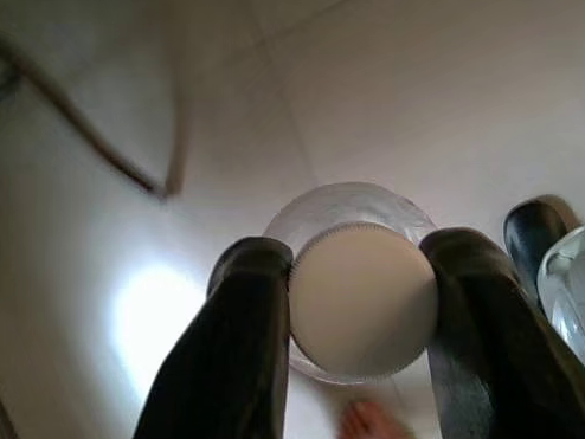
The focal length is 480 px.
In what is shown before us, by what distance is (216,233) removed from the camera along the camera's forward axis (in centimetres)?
72.6

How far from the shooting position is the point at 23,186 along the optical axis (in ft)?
2.889

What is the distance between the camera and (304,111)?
2.158ft

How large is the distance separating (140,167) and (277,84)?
0.255 meters

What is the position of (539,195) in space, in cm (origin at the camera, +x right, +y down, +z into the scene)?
(30.5, -2.9, 58.1)

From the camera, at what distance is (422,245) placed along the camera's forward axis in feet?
0.312

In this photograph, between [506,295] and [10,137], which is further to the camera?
[10,137]

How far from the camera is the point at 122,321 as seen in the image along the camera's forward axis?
83.6 cm

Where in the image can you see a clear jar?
[349, 201]

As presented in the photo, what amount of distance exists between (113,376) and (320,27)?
2.200 feet

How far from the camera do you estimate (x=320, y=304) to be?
86mm

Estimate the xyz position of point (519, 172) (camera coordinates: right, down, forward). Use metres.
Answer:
(0.281, -0.058, 0.586)

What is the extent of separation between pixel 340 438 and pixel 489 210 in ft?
1.315

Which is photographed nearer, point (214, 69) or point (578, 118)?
point (578, 118)

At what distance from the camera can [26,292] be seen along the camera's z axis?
0.905 m

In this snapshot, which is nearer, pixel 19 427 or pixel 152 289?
pixel 152 289

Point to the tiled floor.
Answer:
(508, 78)

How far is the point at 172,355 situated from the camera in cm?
7.2

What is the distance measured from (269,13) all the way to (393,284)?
643 mm
